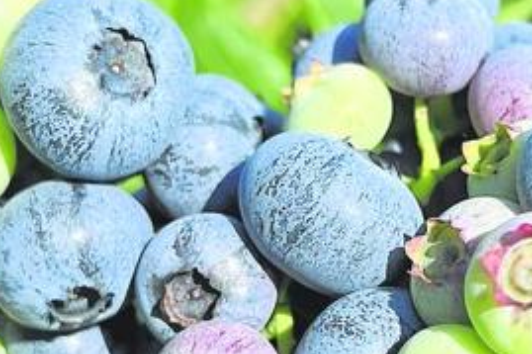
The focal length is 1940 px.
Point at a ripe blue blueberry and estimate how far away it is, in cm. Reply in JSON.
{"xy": [95, 82], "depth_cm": 15.7}
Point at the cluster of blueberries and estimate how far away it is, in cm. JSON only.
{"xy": [339, 254], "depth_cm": 15.1}
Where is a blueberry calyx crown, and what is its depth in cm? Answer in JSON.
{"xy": [527, 265], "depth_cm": 14.1}
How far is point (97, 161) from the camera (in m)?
0.16
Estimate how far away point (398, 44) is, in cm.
16.6
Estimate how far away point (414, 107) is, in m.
0.17
